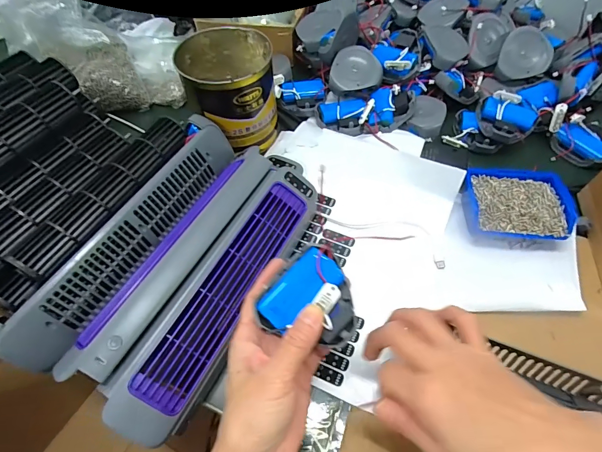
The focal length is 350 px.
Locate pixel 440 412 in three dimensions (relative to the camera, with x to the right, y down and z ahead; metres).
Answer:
(0.083, 0.112, 0.208)

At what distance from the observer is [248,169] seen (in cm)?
40.1

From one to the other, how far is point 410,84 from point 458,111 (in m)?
0.083

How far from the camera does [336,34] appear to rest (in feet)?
1.651

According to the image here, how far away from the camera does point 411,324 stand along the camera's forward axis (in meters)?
0.260

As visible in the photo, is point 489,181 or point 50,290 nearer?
point 50,290

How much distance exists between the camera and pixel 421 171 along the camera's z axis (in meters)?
0.431

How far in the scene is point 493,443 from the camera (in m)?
0.192

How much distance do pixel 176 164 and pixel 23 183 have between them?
0.159 metres

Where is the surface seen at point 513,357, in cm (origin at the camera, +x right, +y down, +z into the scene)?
(18.3, 11.4, 29.9)

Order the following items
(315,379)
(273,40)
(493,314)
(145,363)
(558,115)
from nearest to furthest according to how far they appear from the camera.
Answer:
(145,363)
(315,379)
(493,314)
(558,115)
(273,40)

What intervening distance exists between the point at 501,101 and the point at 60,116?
1.826 feet

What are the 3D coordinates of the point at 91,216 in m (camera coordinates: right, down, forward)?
(-0.215, -0.009, 0.355)

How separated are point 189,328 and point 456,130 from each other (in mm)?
445

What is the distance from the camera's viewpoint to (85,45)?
480mm

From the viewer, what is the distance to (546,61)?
516 mm

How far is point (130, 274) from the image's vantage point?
0.357 metres

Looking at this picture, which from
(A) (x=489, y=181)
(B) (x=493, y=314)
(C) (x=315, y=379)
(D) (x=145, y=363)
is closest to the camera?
(D) (x=145, y=363)

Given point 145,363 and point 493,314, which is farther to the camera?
point 493,314

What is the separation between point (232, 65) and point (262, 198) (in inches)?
9.15

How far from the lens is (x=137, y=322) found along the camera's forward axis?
307 millimetres

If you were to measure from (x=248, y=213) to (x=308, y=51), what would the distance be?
32.0 centimetres
